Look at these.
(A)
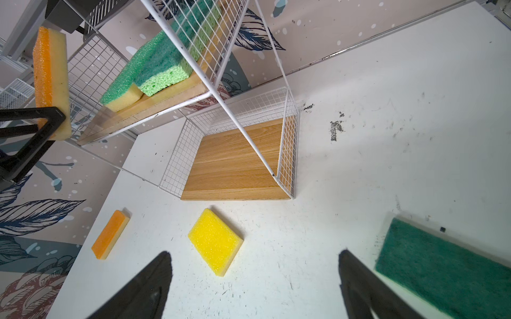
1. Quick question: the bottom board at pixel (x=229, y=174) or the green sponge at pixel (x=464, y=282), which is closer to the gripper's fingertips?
green sponge
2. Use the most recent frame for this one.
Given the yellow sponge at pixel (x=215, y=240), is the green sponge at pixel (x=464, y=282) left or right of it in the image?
right
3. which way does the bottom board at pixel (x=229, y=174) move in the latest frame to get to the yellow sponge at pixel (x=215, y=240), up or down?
down
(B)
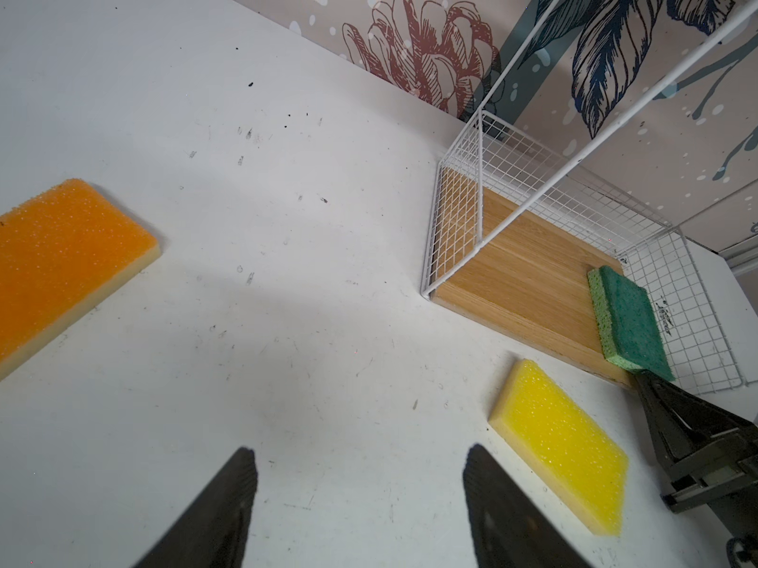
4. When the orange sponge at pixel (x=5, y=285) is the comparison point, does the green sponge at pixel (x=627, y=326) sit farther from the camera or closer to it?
farther
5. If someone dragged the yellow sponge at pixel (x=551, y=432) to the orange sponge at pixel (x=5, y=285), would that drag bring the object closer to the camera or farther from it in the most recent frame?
closer
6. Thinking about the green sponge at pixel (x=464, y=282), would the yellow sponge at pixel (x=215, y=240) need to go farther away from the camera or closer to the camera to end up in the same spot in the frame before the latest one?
closer
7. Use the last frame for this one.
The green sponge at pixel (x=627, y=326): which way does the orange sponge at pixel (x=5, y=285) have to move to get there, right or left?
right
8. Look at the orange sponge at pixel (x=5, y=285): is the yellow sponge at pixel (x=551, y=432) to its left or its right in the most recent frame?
right
